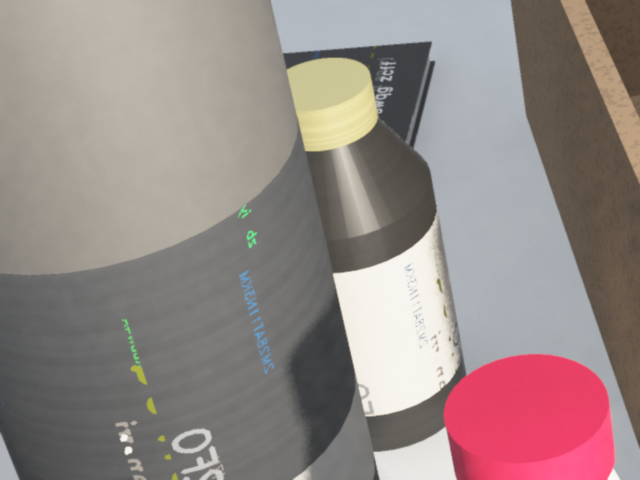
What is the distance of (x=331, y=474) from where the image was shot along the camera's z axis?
38.0cm

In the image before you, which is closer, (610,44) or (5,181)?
(5,181)

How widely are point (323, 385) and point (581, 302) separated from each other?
18.8cm

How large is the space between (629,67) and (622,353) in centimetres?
18.8

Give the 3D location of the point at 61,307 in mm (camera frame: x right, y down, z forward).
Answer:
(-53, 14, 329)

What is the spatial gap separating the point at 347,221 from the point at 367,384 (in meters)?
0.057

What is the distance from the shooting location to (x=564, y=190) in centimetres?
54.8

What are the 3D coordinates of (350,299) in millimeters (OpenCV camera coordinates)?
(9, 17, 461)

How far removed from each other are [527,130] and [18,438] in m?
0.321

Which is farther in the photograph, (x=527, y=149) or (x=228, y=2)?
(x=527, y=149)

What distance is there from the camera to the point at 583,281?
1.780 feet

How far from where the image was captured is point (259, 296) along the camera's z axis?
0.343m

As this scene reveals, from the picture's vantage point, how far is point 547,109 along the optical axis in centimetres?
55.3

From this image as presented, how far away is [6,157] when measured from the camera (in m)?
0.309

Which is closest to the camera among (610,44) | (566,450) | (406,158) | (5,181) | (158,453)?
(566,450)

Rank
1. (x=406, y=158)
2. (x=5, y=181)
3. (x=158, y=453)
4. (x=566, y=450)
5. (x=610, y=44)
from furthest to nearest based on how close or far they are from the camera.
(x=610, y=44), (x=406, y=158), (x=158, y=453), (x=5, y=181), (x=566, y=450)

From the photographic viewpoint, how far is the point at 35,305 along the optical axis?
330 mm

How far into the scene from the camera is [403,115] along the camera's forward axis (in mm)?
640

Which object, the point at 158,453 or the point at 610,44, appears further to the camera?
the point at 610,44

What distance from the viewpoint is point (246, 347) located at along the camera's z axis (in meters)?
0.345

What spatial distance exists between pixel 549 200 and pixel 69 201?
12.09 inches

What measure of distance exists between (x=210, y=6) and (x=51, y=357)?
8.4cm

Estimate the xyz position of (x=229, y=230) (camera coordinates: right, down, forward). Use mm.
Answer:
(-19, -2, 331)
